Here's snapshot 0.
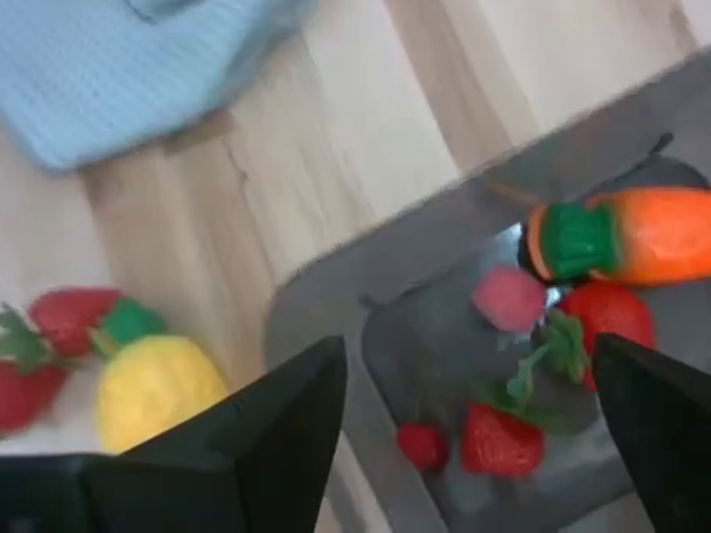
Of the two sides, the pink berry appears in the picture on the right.
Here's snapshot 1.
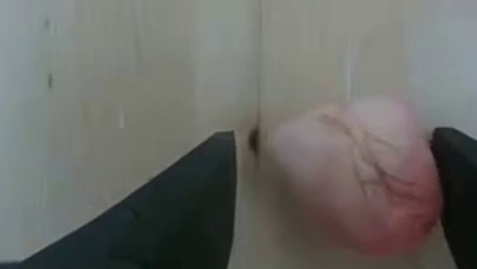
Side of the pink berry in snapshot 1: right.
